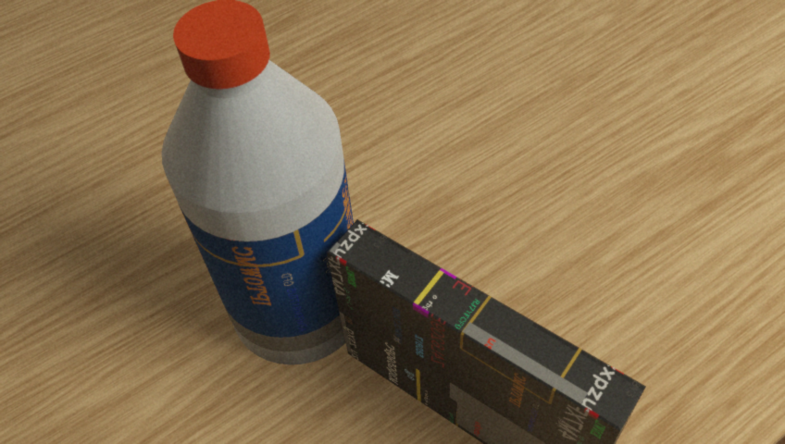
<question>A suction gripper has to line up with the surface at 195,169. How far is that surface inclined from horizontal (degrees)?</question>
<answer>59 degrees.</answer>
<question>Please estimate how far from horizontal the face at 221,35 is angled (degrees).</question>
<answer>0 degrees.</answer>
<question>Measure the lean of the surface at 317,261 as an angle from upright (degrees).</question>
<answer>0 degrees.</answer>
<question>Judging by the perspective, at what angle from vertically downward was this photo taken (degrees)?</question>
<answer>36 degrees.</answer>
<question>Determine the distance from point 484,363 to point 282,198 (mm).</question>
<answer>98 millimeters.</answer>
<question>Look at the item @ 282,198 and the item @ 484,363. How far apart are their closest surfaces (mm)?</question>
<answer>5 millimeters.</answer>
